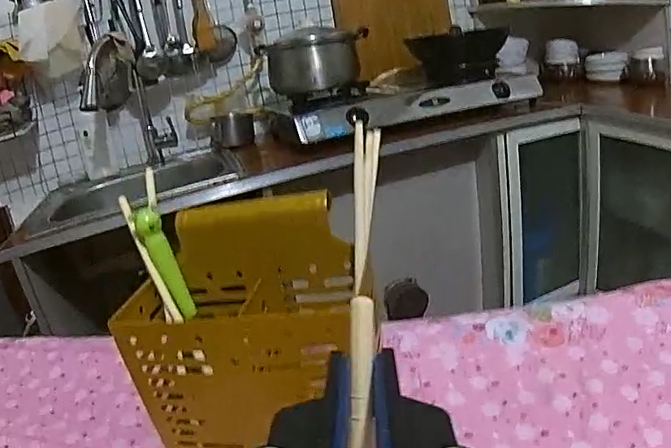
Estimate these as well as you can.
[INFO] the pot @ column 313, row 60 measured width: 0.23 m.
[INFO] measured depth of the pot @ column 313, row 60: 1.21 m.
